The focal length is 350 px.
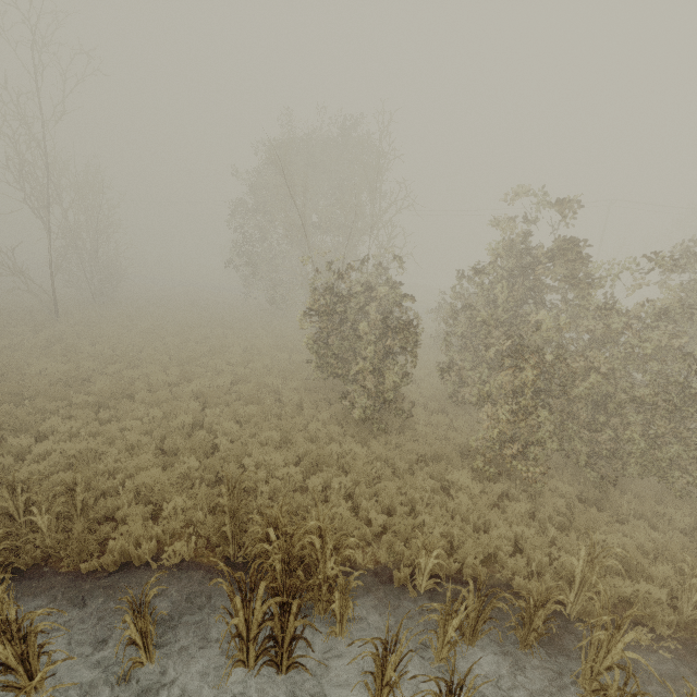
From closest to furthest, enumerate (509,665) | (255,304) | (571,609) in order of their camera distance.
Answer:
(509,665)
(571,609)
(255,304)

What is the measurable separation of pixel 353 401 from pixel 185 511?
4.99 metres

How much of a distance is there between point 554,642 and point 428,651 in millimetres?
1968

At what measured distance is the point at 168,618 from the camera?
5234 mm

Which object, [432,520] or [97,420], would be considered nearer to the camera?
[432,520]

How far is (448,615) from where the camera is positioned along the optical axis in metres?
4.52

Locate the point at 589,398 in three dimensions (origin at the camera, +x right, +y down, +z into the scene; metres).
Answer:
(5.80, 1.19, 8.38)

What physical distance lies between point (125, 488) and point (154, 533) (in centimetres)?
158

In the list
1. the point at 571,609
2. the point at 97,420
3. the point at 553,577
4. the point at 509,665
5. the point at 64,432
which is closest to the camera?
the point at 509,665

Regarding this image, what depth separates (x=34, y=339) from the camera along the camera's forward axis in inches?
639

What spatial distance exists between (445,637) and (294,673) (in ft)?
6.90

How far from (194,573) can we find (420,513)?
4456 mm

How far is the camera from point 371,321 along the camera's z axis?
31.9 feet

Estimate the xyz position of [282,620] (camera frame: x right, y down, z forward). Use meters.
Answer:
(-0.81, 3.33, 4.28)

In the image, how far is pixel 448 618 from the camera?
14.9ft

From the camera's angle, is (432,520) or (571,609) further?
(432,520)

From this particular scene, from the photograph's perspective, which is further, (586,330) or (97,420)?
(97,420)

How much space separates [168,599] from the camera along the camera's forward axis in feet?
18.0

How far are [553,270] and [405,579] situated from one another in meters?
7.77

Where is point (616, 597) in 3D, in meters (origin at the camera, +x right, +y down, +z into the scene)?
(4.36, 4.04, 5.66)

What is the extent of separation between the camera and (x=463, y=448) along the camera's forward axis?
1009cm

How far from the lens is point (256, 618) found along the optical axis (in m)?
4.29

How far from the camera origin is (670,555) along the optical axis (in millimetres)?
6332
